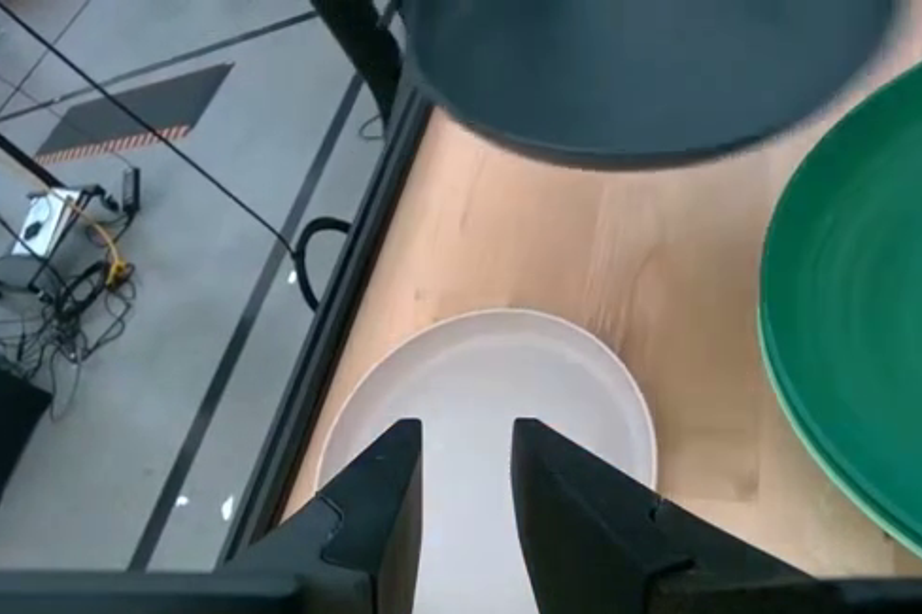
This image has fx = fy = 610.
### Which direction, right or left, gets the top green plate near (890,257) over to the white plate near (503,365)?
Left.

### To drag the top green plate near (890,257) across to the white plate near (503,365), does it go up or down in the image?
Down.

